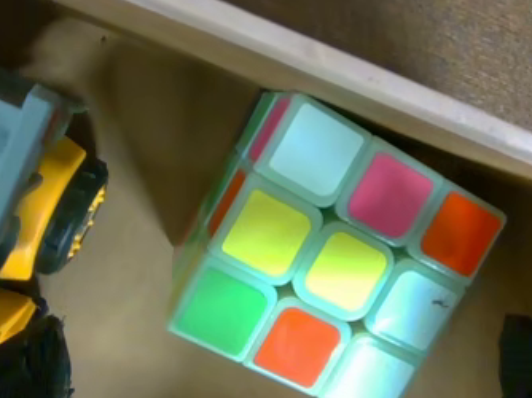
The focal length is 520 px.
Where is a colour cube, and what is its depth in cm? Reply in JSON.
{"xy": [340, 241], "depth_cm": 11.3}
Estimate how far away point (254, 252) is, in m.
0.110
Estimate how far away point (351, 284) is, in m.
0.115
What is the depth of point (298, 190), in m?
0.110
